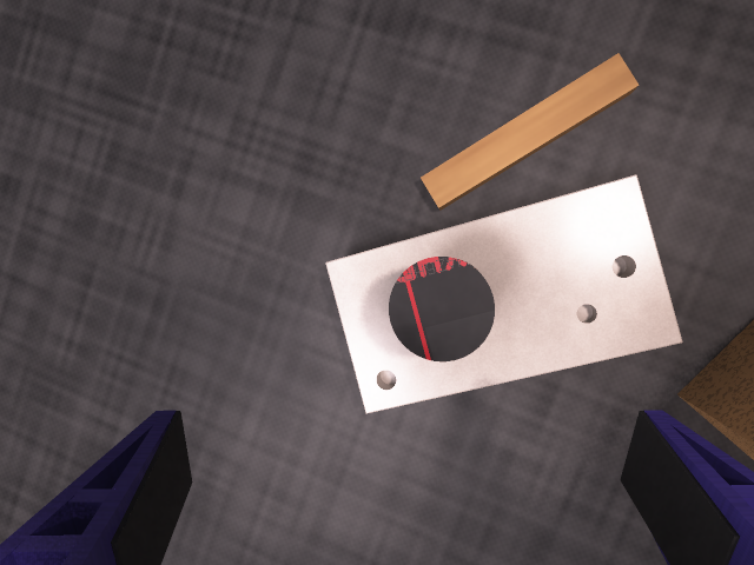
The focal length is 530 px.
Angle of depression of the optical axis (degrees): 80
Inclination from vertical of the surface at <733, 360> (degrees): 0
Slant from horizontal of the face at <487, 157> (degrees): 0
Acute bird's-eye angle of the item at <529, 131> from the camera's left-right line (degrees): 31
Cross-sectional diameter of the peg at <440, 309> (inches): 1
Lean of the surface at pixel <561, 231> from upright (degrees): 90
